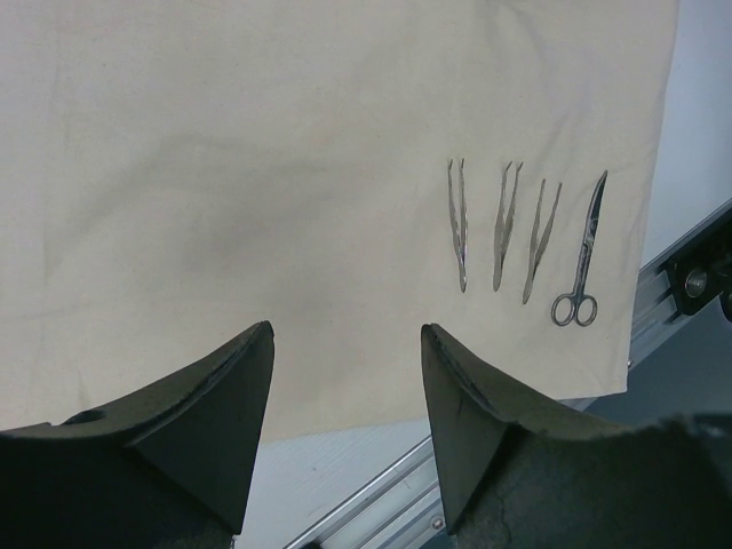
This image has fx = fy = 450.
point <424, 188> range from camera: 12.8 inches
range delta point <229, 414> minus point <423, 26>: -8.0 inches
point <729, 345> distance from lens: 19.4 inches
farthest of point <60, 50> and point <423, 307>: Point <423, 307>
